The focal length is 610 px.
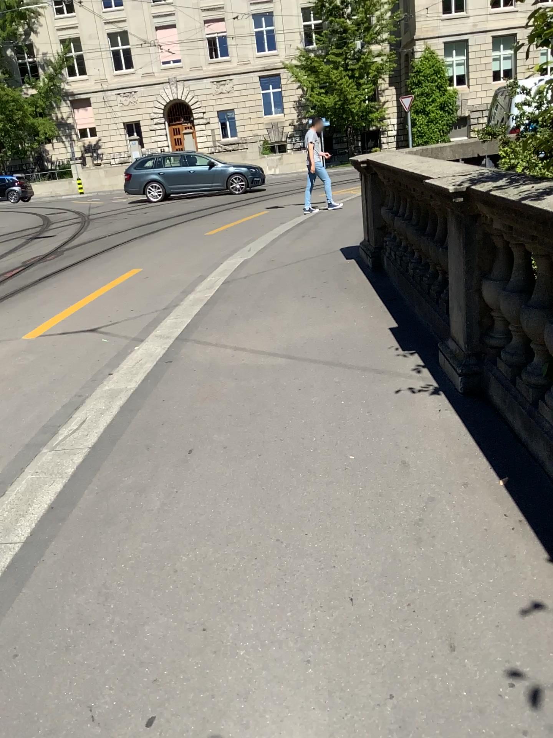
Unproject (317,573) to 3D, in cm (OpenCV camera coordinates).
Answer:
(13, 70, 208)

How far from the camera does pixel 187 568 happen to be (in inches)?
86.4

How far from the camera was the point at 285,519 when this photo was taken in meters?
2.40

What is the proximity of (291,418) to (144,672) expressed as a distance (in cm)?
163

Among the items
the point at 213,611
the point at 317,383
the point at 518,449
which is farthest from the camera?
the point at 317,383

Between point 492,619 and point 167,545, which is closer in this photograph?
point 492,619

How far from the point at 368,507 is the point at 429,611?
0.58 m

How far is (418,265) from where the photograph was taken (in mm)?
4781

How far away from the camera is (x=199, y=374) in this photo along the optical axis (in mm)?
3945

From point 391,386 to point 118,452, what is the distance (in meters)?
1.52

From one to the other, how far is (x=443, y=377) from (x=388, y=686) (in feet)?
6.42

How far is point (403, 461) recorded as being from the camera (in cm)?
266

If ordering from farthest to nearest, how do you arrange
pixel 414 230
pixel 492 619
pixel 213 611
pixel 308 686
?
pixel 414 230, pixel 213 611, pixel 492 619, pixel 308 686

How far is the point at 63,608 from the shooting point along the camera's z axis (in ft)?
6.86

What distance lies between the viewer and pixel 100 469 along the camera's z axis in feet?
9.61

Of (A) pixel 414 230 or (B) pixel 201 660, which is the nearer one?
(B) pixel 201 660

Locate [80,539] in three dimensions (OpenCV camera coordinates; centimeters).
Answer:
(-79, 69, 245)

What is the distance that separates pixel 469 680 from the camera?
63.3 inches

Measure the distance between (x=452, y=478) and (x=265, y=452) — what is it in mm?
874

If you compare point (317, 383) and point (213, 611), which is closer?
point (213, 611)

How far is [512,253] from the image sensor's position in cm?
282

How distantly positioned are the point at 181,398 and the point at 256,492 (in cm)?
118

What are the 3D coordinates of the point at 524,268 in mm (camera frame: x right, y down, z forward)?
(1118, -447, 2781)
